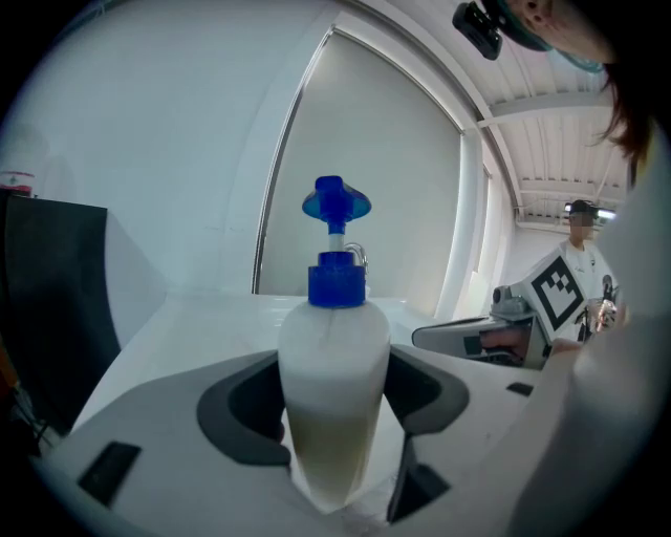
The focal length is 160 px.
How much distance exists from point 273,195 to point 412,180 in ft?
2.92

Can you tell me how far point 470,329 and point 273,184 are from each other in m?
0.70

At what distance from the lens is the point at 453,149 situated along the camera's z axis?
3.755 feet

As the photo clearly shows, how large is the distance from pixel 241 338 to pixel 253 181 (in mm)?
419

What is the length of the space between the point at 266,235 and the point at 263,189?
0.21m

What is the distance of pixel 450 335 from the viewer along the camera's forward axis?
132mm

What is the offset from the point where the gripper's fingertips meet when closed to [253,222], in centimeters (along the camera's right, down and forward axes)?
(-24.9, -18.7, 31.0)

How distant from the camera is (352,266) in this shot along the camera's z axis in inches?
3.46

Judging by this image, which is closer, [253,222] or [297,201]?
[253,222]

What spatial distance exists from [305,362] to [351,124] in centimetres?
99.2

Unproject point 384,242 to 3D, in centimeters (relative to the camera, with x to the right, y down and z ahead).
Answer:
(28.0, -15.2, 89.1)

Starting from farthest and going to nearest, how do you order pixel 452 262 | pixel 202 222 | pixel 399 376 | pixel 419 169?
pixel 452 262 → pixel 419 169 → pixel 202 222 → pixel 399 376

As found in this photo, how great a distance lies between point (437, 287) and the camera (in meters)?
1.34

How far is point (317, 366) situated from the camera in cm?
7.1

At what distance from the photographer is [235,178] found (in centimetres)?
37.0

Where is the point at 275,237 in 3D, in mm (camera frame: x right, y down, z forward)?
(-245, -126, 607)

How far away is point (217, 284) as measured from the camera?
0.40m

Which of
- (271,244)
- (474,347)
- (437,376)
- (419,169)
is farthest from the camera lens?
(419,169)

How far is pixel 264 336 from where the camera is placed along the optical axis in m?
0.35

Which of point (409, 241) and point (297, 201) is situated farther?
point (409, 241)

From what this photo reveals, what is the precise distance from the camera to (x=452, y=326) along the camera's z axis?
136 mm

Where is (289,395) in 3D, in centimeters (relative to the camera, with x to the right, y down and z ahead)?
(-2.8, 7.7, 7.8)

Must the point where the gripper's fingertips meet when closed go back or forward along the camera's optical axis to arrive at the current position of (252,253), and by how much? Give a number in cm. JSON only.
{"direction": "forward", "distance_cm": 32.4}

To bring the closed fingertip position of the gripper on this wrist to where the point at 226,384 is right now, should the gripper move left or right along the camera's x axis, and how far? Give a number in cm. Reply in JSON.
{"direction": "left", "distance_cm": 5.7}

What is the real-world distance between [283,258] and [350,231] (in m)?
0.35

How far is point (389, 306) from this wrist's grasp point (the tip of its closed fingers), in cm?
70.3

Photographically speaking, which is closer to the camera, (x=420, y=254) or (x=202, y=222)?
(x=202, y=222)
